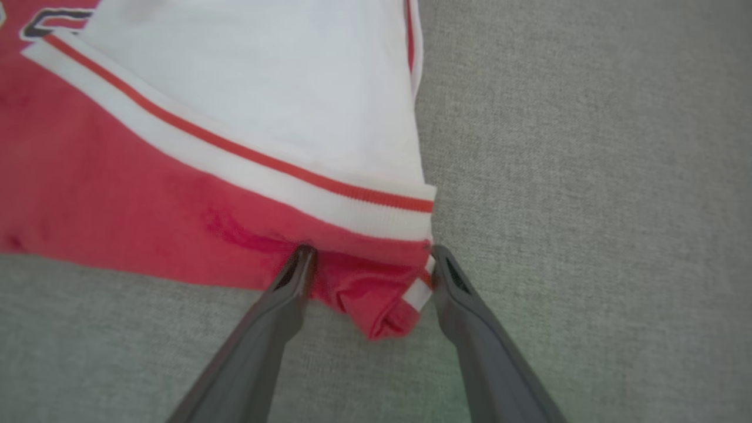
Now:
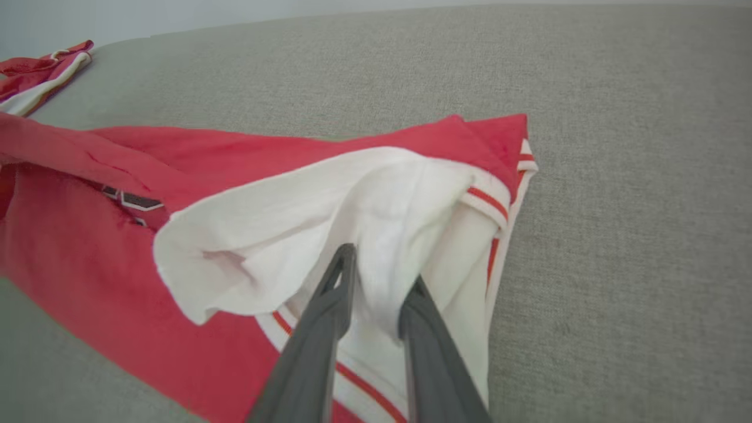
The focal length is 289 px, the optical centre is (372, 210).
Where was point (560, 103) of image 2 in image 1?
[496, 59]
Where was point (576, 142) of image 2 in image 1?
[508, 120]
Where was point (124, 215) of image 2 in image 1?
out of view
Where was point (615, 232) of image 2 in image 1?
[539, 254]
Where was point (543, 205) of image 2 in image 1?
[456, 214]
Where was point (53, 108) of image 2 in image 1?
out of view
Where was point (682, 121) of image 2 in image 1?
[634, 100]
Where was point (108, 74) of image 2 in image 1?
out of view
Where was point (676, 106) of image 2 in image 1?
[630, 78]
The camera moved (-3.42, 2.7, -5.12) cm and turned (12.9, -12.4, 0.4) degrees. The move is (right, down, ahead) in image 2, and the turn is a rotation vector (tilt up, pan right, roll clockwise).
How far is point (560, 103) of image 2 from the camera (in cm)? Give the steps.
Match in image 1: (496, 59)
Lens distortion: small
Without the rotation = (496, 59) rotated by (-12.9, 12.4, -0.4) degrees = (562, 121)
Disparity in y = 121 − 103 = 18 px
Pixels from centre = 121 − 210 = -89 px
Depth = (focal length × move down − pixels from centre × move ahead) ÷ disparity = (289 × 2.7 − (-89) × (-5.12)) ÷ 18 = (780.3 − 455.68) ÷ 18 = 324.62 ÷ 18 = 18.0 cm
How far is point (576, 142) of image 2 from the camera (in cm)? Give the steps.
Match in image 1: (508, 120)
Lens distortion: small
Without the rotation = (508, 120) rotated by (-12.9, 12.4, -0.4) degrees = (585, 179)
Disparity in y = 179 − 142 = 37 px
Pixels from centre = 179 − 210 = -31 px
Depth = (focal length × move down − pixels from centre × move ahead) ÷ disparity = (289 × 2.7 − (-31) × (-5.12)) ÷ 37 = (780.3 − 158.72) ÷ 37 = 621.58 ÷ 37 = 16.8 cm
